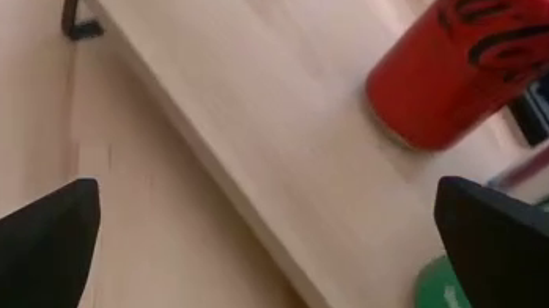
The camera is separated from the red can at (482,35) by 25.2 centimeters.
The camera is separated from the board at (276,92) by 28.2 centimeters.
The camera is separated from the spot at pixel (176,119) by 24.7 centimeters.
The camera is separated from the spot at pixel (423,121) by 29.3 centimeters.
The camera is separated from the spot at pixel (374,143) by 29.9 centimeters.
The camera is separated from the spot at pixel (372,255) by 25.2 centimeters.
